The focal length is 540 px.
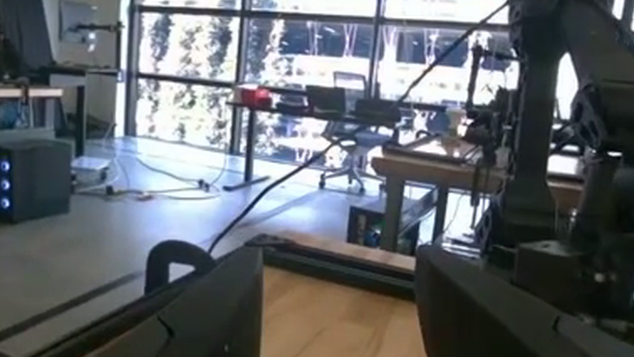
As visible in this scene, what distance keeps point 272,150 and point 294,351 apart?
4644mm

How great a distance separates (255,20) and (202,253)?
4.85m

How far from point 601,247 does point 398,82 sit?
461.2 centimetres

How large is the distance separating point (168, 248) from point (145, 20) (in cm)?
539.1

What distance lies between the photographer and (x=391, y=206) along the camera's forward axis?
2.04 meters

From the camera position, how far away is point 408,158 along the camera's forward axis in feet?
6.78

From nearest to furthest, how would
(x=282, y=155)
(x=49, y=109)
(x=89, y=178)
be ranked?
(x=49, y=109) < (x=89, y=178) < (x=282, y=155)

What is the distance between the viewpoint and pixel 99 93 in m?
5.36

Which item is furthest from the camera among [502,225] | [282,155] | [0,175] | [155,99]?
[155,99]

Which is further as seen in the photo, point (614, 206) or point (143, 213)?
point (143, 213)

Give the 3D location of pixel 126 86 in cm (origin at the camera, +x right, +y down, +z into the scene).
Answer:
(-203.7, -98.6, 568.2)

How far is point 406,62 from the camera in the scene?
4.88 meters

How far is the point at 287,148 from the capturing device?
5.12 m

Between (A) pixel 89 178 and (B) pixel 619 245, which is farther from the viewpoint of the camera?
(A) pixel 89 178

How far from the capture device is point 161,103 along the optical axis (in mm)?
5645

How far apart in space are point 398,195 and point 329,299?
131.7 cm

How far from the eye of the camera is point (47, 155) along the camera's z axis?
357.4 centimetres

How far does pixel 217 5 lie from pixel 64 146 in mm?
2385

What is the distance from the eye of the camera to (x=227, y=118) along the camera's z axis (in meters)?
5.43

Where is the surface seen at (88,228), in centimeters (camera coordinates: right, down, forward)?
(-152.6, 33.4, 355.0)

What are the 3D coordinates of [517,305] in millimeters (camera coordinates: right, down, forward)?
(29, 19, 80)

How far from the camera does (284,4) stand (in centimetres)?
516.7

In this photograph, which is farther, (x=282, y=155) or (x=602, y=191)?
(x=282, y=155)
